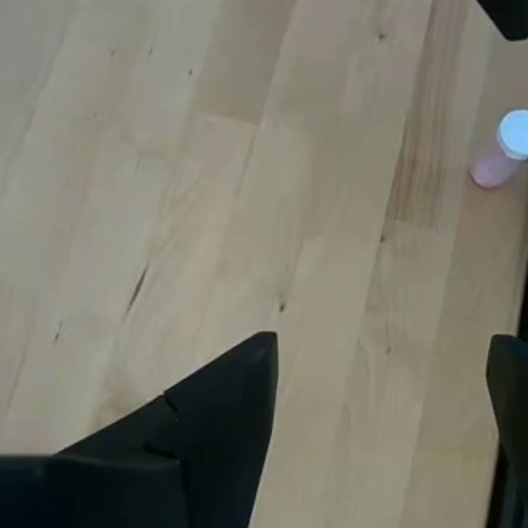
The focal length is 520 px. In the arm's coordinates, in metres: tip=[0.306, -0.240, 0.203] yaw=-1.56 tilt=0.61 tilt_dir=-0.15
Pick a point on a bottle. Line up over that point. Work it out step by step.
Bottle: pixel (519, 141)
Where the gripper would land: (319, 389)
Gap right in the image ~ 0.104 m
Gap up in the image ~ 0.129 m
Image right, in the arm's axes = (cos(yaw), sin(yaw)) = (cos(-1.56), sin(-1.56)) = (0.011, -1.000)
Image up, in the arm's axes = (-sin(yaw), cos(yaw)) = (1.000, 0.011)
Move = gap right * image right + gap up * image up = 0.104 * (0.011, -1.000) + 0.129 * (1.000, 0.011) = (0.130, -0.103) m
New position = tip + move = (0.306, -0.240) + (0.130, -0.103) = (0.436, -0.343) m
Distance to move = sqrt(0.130**2 + (-0.103)**2) = 0.166 m
Lined up before the move (within 0.02 m)? 0.166 >= 0.02, so no
